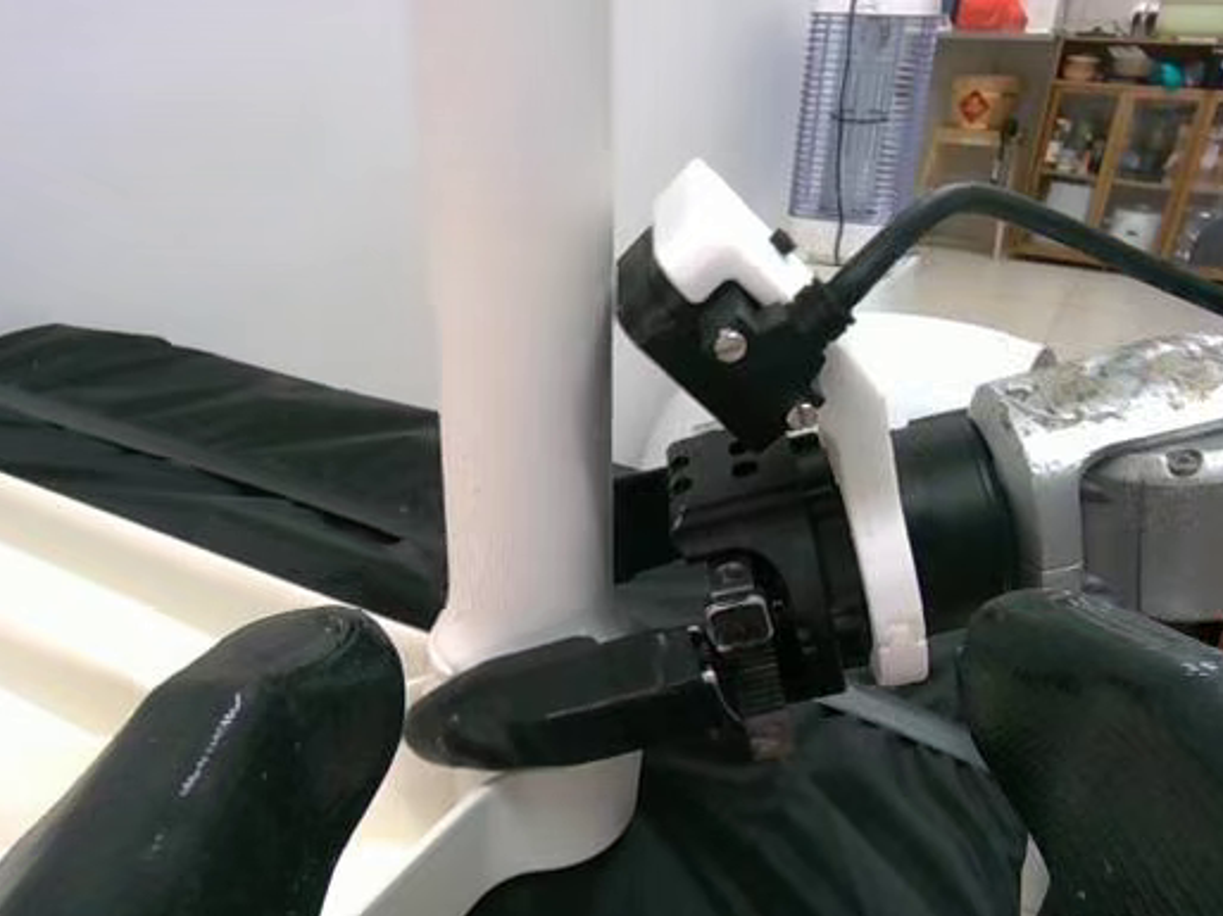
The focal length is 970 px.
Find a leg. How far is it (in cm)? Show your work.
Position in the image: (519, 310)
Opposite edges: (439, 336), (610, 333)
Size in pixels = sqrt((610 - 439)^2 + (336 - 333)^2) = 171 px
Real size: about 3.2 cm
Distance = focal length * real size / size in pixels = 970 * 3.2 / 171 = 18.2 cm
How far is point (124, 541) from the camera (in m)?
0.265
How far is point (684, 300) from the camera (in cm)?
16.0
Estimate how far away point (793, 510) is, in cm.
18.7
